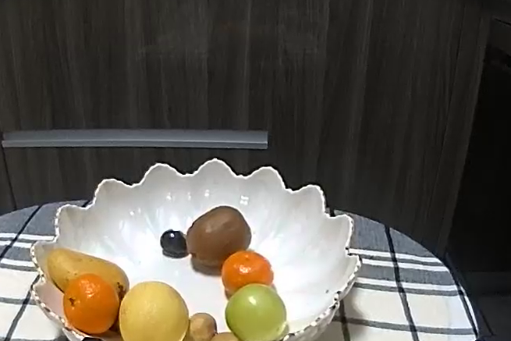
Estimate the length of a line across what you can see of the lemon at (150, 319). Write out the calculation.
True size ≈ 5.4 cm
Edge pixels: (118, 319), (189, 319)
Apparent size = 189 - 118 = 71 px
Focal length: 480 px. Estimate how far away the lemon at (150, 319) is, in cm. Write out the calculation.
Depth = focal length · true size / apparent size = 480 · 5.4 / 71 = 36.5 cm
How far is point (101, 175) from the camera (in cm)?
96.8
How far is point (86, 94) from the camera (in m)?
0.884
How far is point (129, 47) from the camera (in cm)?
84.3
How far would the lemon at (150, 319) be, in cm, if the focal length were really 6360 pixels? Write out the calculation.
Depth = focal length · true size / apparent size = 6360 · 5.4 / 71 = 483.7 cm
